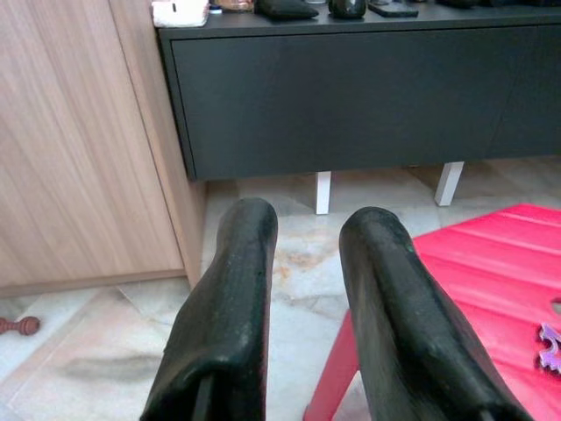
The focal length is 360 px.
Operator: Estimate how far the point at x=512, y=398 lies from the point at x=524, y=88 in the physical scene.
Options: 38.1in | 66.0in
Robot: 38.1in
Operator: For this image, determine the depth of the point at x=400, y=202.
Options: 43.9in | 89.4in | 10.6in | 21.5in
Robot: 43.9in
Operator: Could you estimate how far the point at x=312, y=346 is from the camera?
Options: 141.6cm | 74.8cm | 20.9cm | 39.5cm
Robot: 74.8cm
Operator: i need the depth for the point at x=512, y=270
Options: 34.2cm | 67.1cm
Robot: 34.2cm
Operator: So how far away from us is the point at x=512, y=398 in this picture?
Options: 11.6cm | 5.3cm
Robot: 5.3cm
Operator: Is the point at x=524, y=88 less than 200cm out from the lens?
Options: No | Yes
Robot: Yes
